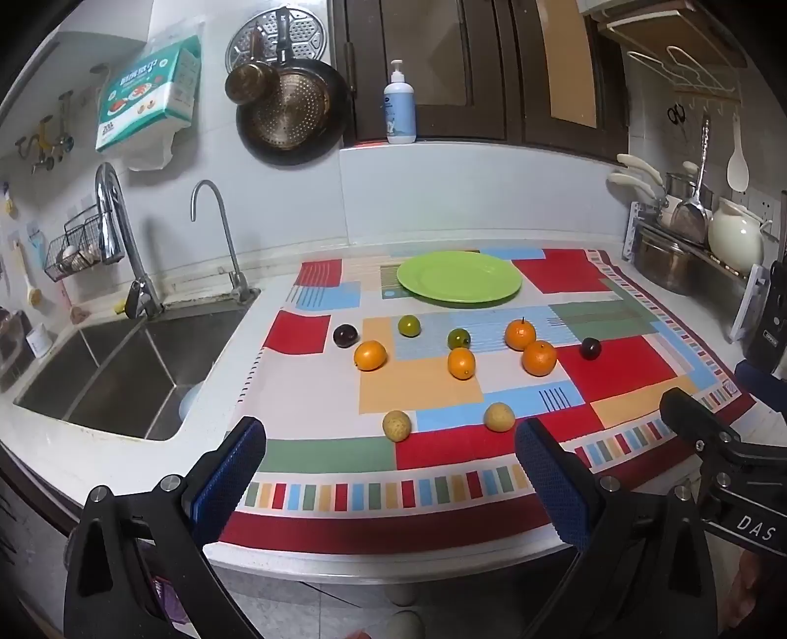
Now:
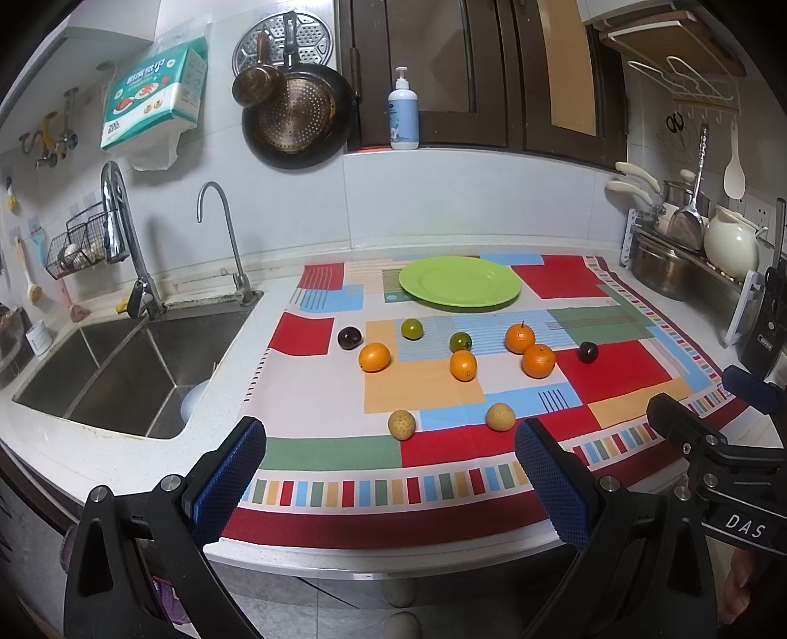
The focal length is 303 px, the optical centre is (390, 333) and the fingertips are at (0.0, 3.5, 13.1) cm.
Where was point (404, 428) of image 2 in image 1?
[398, 429]
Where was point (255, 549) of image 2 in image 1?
[247, 553]
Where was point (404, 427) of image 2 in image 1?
[399, 428]
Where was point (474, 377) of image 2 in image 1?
[473, 375]
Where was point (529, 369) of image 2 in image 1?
[530, 367]
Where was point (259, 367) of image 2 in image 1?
[254, 367]
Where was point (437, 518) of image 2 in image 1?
[433, 523]
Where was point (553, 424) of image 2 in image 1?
[554, 424]
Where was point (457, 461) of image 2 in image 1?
[454, 463]
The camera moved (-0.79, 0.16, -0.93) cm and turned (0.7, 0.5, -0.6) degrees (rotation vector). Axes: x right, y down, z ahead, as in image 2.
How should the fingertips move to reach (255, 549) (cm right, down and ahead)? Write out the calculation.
In image 1: (247, 553)
Lens distortion: too large to triangulate
Depth by eye ~ 17.3 cm
Right of the camera ~ -10.4 cm
Down from the camera ~ 16.7 cm
From the fingertips = (right, down, depth) - fingertips = (-10.4, 16.7, 17.3) - (0.0, 3.5, 13.1) = (-10.4, 13.2, 4.2) cm
Would closing now pinch that exact spot? no
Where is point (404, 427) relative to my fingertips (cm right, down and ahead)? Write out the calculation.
In image 1: (399, 428)
Lens distortion: small
With the camera's turn undone = (399, 428) rotated by (-0.7, -0.5, 0.6) degrees = (395, 432)
Parallax in x = 395 - 404 = -9 px, too small to triangulate
Depth by eye ~ 25.8 cm
Right of the camera ~ 1.3 cm
Down from the camera ~ 8.3 cm
From the fingertips = (right, down, depth) - fingertips = (1.3, 8.3, 25.8) - (0.0, 3.5, 13.1) = (1.3, 4.8, 12.7) cm
Would closing now pinch that exact spot? no
